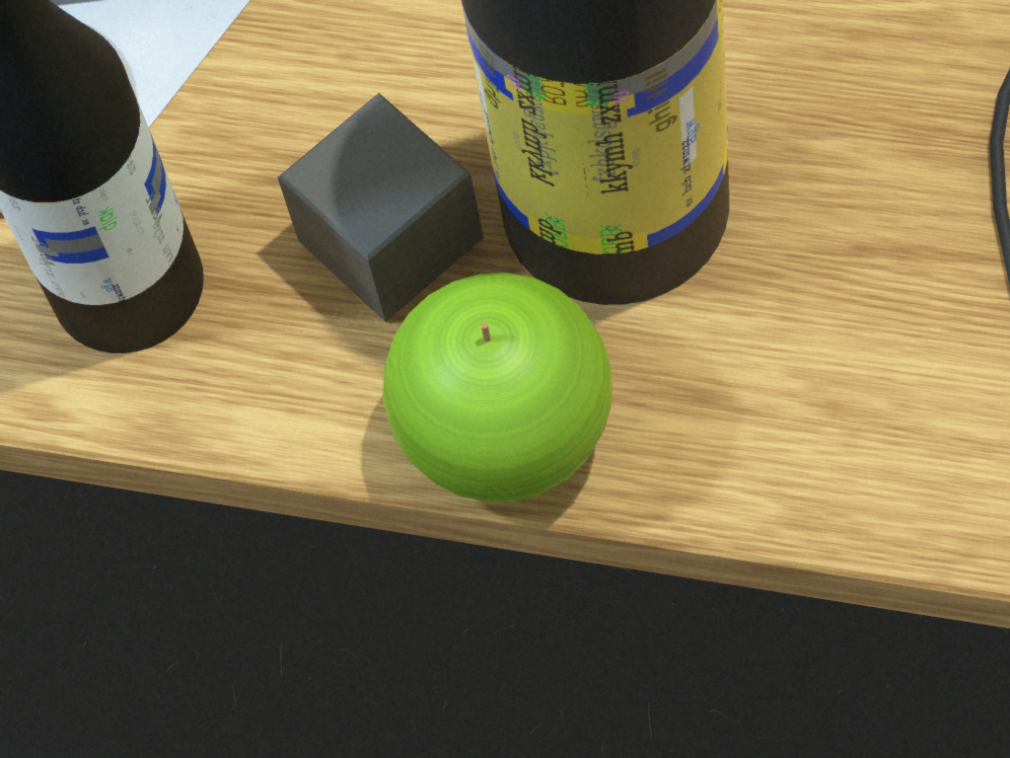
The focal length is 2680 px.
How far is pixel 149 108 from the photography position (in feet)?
3.528

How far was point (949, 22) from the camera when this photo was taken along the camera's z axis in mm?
1059

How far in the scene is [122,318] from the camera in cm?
100.3

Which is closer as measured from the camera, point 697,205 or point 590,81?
point 590,81

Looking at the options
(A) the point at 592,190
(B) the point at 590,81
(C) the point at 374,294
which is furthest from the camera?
(C) the point at 374,294

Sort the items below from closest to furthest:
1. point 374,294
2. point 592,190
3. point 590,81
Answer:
point 590,81, point 592,190, point 374,294

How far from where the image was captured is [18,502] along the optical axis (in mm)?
1804

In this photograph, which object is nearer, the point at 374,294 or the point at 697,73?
the point at 697,73

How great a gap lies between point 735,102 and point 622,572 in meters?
0.728

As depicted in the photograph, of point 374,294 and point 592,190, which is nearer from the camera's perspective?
point 592,190

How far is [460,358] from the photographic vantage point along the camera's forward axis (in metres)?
0.929

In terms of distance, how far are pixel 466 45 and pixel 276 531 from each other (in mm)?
752

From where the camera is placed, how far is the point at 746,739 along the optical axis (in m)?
1.683

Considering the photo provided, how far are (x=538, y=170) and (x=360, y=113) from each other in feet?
0.314

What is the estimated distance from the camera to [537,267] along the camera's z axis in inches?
39.98

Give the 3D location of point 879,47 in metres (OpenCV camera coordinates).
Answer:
(0.147, -0.130, 1.057)

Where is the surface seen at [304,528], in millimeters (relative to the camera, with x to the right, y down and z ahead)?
(-133, 99, 1776)

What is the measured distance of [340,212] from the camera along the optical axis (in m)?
0.987

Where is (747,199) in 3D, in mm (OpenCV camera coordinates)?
(93, -69, 1032)

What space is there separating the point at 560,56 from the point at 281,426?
0.212 meters

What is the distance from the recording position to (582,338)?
942 millimetres

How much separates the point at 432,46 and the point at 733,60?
0.121m

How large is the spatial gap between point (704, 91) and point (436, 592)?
0.868m
